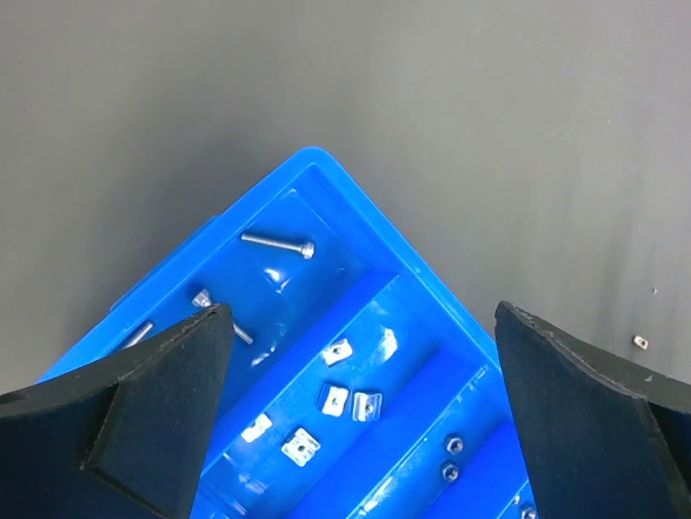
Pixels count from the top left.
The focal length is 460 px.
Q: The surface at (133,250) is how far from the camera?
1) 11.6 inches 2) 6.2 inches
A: 1
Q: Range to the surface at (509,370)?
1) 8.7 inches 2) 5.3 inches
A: 2
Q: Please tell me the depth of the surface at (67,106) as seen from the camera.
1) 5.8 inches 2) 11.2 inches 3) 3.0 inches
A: 2
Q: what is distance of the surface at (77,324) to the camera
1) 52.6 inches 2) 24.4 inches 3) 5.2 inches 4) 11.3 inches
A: 4
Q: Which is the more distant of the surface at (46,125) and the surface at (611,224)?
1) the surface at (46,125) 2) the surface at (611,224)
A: 2
